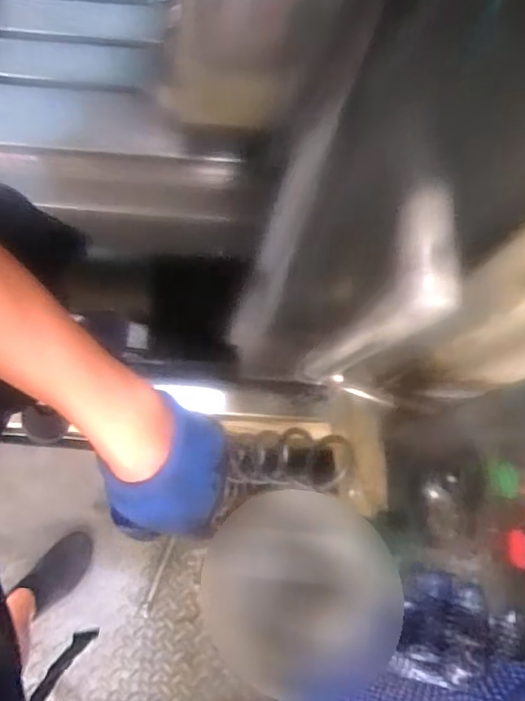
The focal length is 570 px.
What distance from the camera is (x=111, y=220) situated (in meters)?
0.965

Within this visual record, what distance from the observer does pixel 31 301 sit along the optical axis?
0.360 metres

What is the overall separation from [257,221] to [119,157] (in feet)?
0.833

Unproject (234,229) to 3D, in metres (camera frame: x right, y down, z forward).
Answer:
(-0.052, -0.210, 0.968)

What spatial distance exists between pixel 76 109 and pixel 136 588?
986 mm

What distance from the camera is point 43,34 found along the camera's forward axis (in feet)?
3.054

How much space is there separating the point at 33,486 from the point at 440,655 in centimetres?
110.5

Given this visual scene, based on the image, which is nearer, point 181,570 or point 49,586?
point 49,586

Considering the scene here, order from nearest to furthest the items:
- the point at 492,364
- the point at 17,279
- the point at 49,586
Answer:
the point at 17,279, the point at 492,364, the point at 49,586

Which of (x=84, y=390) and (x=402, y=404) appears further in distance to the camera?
(x=402, y=404)

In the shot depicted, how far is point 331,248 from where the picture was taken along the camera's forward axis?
646 mm

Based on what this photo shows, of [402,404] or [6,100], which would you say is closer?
[402,404]

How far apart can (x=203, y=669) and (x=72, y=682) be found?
0.274 meters

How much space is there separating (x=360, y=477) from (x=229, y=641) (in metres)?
0.713

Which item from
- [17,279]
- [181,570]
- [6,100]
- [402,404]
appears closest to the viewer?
[17,279]

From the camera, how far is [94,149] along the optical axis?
893 mm

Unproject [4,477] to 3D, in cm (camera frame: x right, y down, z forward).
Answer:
(-60.2, 29.4, 127.1)

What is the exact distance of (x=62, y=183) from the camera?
919mm

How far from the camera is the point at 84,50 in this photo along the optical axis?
3.058 feet

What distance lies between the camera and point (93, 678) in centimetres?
118.3

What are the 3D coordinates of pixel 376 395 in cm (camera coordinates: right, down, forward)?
(12.9, 5.1, 69.8)

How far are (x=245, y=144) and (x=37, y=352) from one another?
634 millimetres

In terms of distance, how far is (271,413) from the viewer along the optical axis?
34.26 inches
